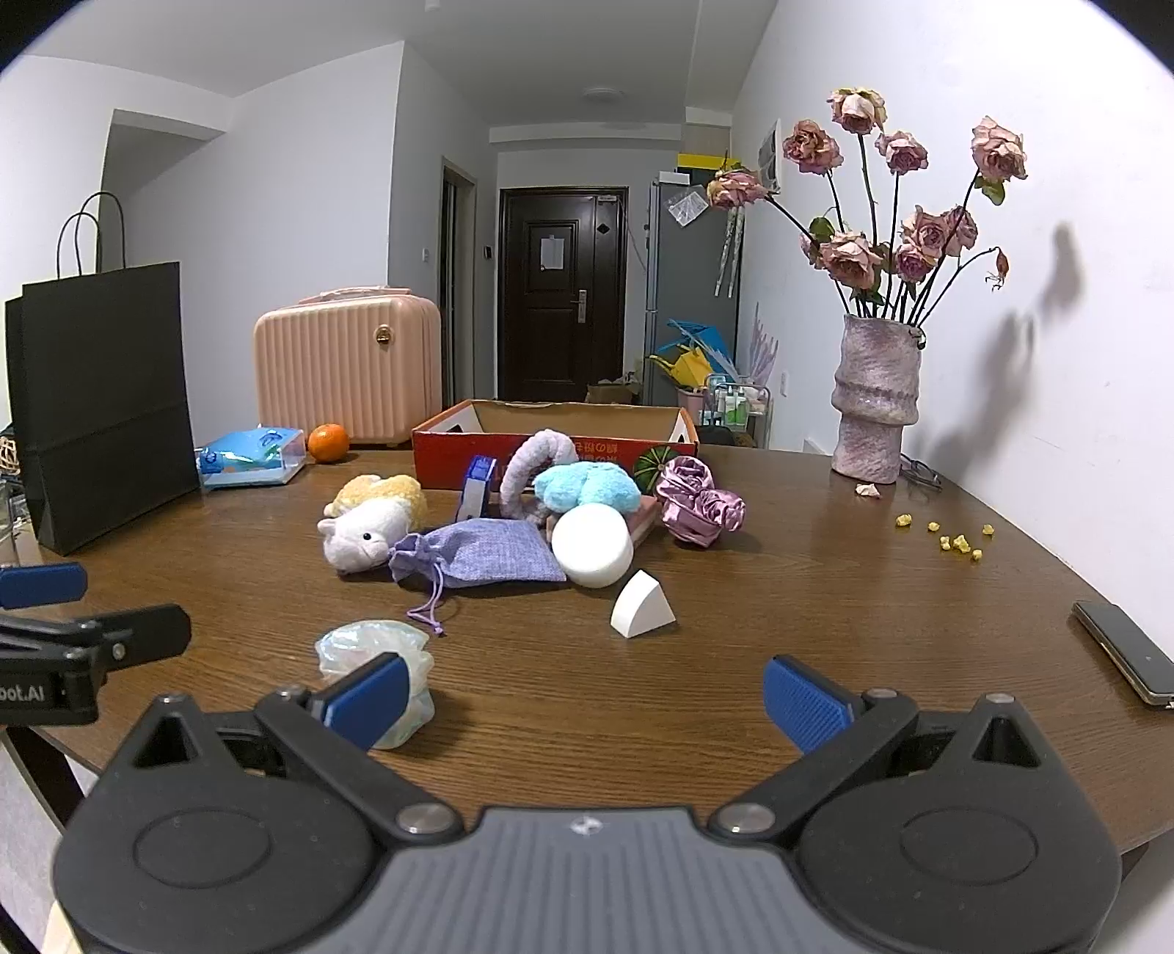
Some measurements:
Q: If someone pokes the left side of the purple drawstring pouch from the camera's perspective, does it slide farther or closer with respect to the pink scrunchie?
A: closer
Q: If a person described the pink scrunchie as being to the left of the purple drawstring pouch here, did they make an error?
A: yes
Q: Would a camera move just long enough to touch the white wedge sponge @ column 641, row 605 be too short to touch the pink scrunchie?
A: yes
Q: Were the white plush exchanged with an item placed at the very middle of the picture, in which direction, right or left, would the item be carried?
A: left
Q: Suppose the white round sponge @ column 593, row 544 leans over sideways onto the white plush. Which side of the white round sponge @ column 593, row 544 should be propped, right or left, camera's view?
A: left
